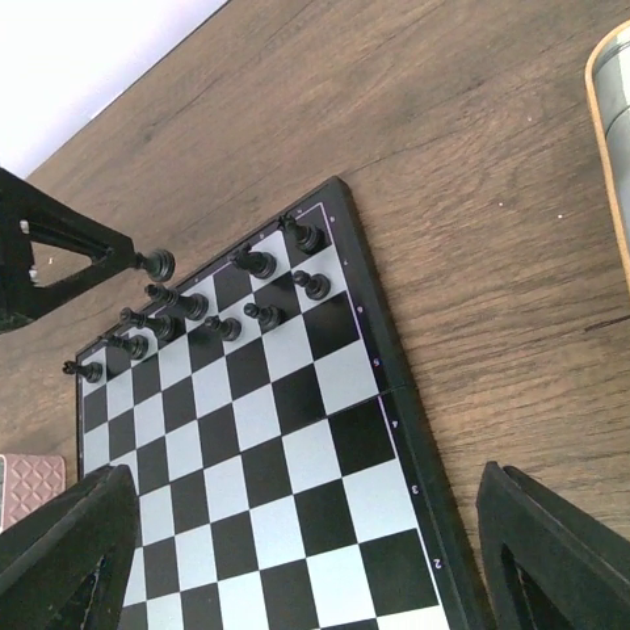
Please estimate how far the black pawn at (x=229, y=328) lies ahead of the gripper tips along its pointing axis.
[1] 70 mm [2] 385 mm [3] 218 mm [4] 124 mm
3

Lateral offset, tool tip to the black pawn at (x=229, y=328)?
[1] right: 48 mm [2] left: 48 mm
2

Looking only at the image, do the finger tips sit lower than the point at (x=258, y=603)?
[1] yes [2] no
2

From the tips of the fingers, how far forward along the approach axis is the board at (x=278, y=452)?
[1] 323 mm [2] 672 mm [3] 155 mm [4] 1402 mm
3

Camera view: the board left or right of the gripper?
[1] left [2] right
1

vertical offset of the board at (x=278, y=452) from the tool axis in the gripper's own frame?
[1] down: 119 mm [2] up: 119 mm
1

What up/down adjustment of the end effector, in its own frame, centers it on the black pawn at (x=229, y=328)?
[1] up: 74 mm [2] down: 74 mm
2

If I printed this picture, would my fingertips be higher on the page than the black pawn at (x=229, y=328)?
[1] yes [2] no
2

